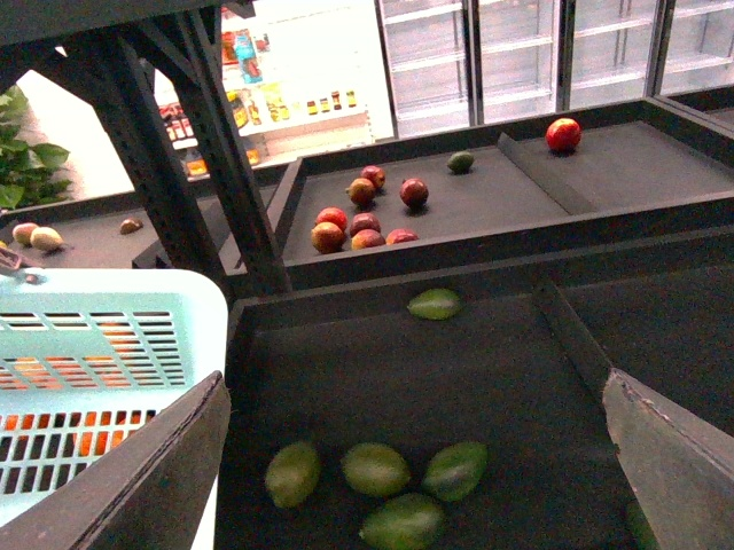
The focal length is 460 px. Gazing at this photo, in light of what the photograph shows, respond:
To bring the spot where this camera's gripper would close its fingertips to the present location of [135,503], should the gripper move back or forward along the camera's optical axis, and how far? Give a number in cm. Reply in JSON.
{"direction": "back", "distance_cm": 3.2}

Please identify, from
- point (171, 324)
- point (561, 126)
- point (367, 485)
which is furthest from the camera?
point (561, 126)

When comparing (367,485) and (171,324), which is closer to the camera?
(171,324)

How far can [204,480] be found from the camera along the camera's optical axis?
86 millimetres

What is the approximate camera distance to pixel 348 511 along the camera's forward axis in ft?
1.863

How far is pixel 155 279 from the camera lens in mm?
336

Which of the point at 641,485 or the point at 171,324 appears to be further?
the point at 171,324

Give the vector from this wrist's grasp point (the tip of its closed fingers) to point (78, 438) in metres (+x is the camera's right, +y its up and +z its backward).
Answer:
(-0.287, -0.130, -0.337)

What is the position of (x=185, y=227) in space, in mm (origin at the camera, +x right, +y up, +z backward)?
(-338, 99, -845)

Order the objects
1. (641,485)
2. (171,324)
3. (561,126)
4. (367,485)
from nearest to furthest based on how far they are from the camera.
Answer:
(641,485) → (171,324) → (367,485) → (561,126)

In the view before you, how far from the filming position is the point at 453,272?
0.866 meters

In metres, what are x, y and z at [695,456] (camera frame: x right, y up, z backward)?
(0.053, -0.029, -0.073)

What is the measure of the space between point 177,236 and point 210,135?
20.1cm

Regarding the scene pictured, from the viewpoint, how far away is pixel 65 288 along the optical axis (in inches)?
12.77

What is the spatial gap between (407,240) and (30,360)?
2.494 feet

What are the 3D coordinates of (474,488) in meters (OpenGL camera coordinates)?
(0.132, -0.258, -0.562)

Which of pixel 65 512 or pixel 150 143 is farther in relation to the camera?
pixel 150 143

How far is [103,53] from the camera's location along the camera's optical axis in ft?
2.194

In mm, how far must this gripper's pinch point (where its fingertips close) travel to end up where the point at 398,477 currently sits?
513

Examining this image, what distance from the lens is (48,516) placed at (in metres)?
0.063

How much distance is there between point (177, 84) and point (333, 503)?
2.159ft

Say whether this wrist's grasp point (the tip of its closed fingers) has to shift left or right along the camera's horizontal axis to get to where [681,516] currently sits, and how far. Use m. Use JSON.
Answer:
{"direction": "right", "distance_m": 0.046}

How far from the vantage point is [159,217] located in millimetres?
820

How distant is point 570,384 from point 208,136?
2.289 ft

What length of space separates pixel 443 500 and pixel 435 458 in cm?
4.8

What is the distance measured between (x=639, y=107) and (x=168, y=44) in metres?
1.437

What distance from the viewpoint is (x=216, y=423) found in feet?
0.307
